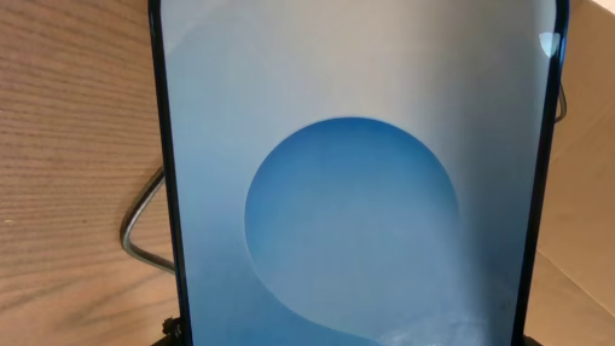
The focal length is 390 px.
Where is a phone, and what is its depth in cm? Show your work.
Pixel: (357, 110)
Endpoints: (170, 217), (539, 217)
Size in the image = 539 - 170 = 369 px
Actual size ≈ 7.5 cm
Distance from the camera = focal length * actual size / size in the image = 390 * 7.5 / 369 = 7.9 cm
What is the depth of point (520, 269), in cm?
8.2
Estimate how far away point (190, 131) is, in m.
0.075
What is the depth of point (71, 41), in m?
0.138
